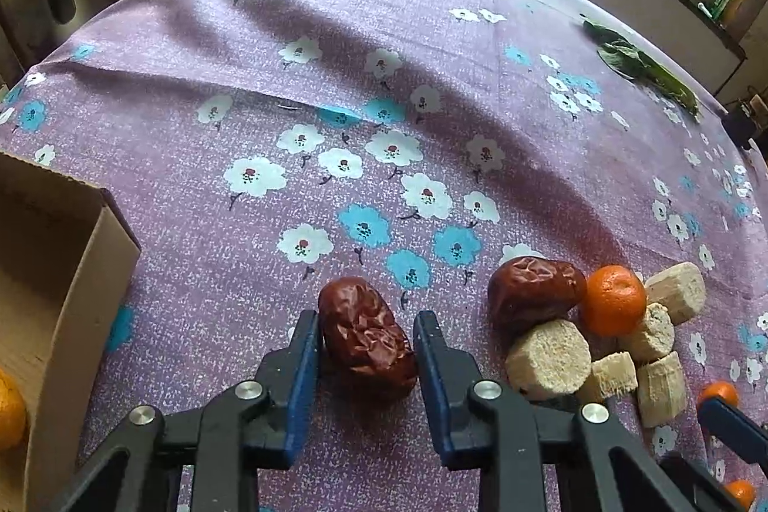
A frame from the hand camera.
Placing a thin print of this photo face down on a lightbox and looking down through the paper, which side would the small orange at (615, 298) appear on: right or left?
left

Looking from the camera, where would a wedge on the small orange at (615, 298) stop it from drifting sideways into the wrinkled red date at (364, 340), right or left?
left

